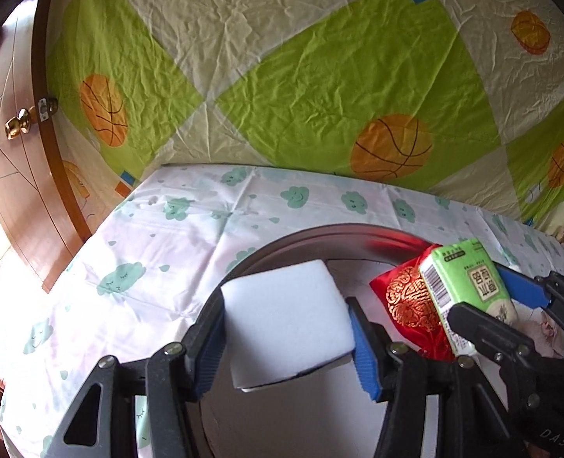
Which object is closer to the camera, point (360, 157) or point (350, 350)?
point (350, 350)

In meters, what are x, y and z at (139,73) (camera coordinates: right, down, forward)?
(-0.245, -0.271, 0.292)

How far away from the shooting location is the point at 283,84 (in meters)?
0.309

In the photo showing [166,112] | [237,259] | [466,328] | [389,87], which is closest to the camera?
[466,328]

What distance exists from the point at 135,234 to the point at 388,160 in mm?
419

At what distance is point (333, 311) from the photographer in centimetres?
10.0

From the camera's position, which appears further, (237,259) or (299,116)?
(299,116)

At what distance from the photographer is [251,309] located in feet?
0.336

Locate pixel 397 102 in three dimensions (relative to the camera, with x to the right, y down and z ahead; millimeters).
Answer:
(176, -199, 301)

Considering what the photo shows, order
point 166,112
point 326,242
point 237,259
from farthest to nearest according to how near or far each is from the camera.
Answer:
point 166,112 → point 237,259 → point 326,242

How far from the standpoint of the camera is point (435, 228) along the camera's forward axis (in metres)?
0.338

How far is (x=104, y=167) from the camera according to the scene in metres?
0.454

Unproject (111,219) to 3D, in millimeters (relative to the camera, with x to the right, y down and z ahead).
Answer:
(-268, -19, 304)

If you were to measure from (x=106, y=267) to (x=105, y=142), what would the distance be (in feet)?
1.094

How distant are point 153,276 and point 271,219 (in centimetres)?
17.0

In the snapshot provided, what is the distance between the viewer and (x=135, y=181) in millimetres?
479

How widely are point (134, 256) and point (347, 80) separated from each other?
37.7cm

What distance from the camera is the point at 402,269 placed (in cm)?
20.2

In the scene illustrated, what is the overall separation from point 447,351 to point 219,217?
30.7cm

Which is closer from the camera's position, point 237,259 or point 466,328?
point 466,328

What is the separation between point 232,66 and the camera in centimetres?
29.4

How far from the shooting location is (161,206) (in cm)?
33.7

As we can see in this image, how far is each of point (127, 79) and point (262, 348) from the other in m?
0.463
